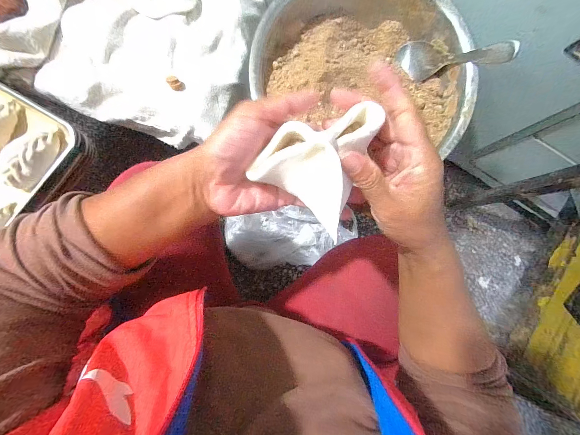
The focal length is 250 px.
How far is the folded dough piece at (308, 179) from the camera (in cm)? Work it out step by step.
Edges: (379, 104), (304, 205)
True size across the view ≈ 10.2 cm
Size in pixels = √((379 - 304)² + (205 - 104)²) = 126 px
Depth = focal length · true size / size in pixels = 250 · 10.2 / 126 = 20.2 cm
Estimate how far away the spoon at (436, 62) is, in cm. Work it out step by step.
Edges: (395, 58), (515, 57)
True size across the view ≈ 20.8 cm
Size in pixels = √((515 - 395)² + (58 - 57)²) = 120 px
Depth = focal length · true size / size in pixels = 250 · 20.8 / 120 = 43.3 cm
